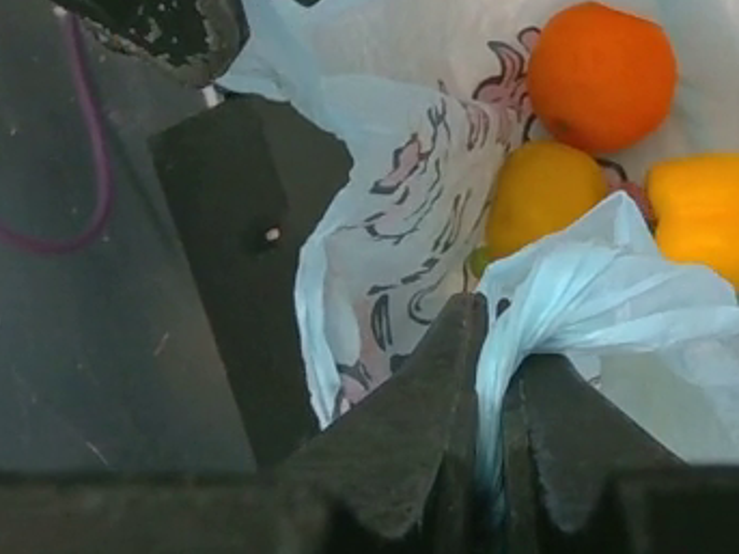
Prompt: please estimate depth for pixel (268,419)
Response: 55.4 cm

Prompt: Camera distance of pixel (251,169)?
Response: 56.1 cm

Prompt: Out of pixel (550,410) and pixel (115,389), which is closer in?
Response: Pixel (550,410)

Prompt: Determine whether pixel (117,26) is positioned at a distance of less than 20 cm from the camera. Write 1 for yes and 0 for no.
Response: 1

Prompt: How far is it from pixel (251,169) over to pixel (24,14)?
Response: 19.3 cm

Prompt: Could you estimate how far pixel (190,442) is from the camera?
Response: 57.4 cm

